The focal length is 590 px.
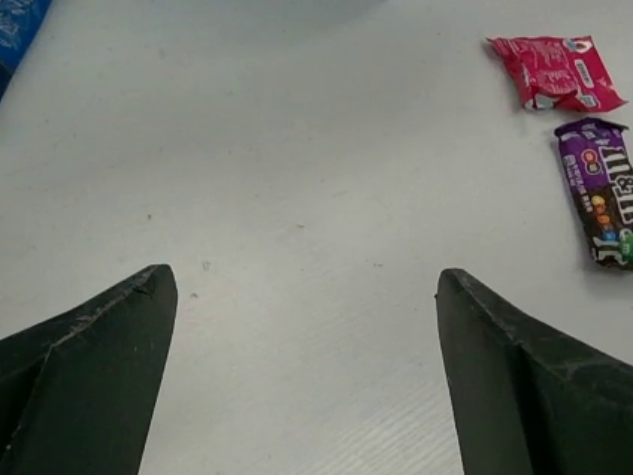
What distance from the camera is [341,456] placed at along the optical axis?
0.345 m

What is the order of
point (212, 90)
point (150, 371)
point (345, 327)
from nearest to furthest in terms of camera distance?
point (150, 371) → point (345, 327) → point (212, 90)

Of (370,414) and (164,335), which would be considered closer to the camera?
(164,335)

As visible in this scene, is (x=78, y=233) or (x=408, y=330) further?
(x=408, y=330)

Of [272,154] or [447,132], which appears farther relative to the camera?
[447,132]

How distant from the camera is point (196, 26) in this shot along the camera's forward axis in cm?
40.7

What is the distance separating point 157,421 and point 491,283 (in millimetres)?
235

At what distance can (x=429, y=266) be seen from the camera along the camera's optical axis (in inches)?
15.66

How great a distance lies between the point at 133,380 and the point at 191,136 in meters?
0.281

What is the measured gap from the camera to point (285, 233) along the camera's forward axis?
378 millimetres

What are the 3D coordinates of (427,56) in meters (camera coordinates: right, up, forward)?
(0.087, 0.143, 0.454)

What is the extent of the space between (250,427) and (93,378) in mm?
251

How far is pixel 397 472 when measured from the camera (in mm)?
351

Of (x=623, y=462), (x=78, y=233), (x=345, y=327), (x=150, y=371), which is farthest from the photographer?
(x=345, y=327)

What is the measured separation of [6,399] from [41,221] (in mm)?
294

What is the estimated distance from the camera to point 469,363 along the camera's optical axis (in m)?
0.116

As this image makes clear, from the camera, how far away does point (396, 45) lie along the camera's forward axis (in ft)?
1.472

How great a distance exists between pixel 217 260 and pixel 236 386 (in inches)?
2.97

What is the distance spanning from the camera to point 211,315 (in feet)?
1.147

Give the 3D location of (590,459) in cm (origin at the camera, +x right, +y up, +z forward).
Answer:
(3.0, -2.4, 6.3)

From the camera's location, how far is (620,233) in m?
0.420

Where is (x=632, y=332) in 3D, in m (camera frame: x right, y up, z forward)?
(0.231, -0.069, 0.425)

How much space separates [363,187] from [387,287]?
0.071m
